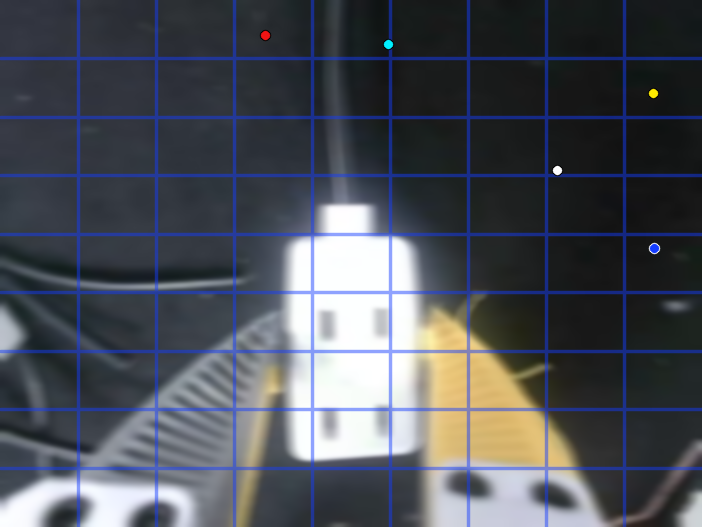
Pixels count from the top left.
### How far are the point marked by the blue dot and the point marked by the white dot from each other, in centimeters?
4.4 cm

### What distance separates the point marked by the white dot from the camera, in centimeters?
14.9 cm

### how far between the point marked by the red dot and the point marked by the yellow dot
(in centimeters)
10.9 cm

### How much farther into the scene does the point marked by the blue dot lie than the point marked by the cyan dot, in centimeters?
2.7 cm

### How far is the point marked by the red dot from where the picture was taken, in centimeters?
13.2 cm

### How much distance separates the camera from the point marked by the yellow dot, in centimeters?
14.1 cm

